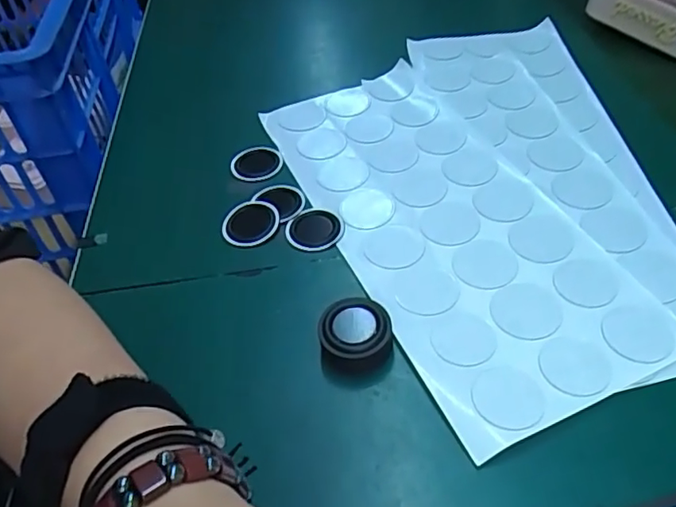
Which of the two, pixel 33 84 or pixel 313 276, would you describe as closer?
pixel 313 276

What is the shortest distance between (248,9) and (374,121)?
504 millimetres

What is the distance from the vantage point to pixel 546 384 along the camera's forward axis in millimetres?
285

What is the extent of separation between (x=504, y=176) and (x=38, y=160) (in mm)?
398

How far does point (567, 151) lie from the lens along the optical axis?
404 millimetres

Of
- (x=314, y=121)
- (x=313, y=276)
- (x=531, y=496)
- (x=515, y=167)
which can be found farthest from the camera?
(x=314, y=121)

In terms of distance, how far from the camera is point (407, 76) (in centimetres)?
47.1

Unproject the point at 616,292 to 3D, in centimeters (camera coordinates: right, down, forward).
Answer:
(15.8, 2.2, 31.9)

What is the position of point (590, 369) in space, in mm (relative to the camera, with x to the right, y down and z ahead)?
(129, 59, 288)

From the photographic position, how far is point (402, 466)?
27.4cm

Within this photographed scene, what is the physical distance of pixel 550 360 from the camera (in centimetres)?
29.3

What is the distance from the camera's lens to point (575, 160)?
0.395 m

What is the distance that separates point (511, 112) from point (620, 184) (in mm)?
105

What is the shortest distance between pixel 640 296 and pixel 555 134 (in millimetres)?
151

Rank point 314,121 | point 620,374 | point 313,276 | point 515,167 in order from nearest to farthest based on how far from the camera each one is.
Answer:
1. point 620,374
2. point 313,276
3. point 515,167
4. point 314,121

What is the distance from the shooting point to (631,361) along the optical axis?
11.38 inches

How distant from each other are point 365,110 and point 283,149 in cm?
7.4

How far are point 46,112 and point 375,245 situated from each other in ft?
1.037

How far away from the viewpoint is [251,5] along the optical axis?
82.0 cm

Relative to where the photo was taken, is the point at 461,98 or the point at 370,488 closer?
the point at 370,488

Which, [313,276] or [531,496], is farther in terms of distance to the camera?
[313,276]

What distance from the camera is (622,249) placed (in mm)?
340

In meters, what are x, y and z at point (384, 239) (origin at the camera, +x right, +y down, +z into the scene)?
(0.030, -0.009, 0.368)
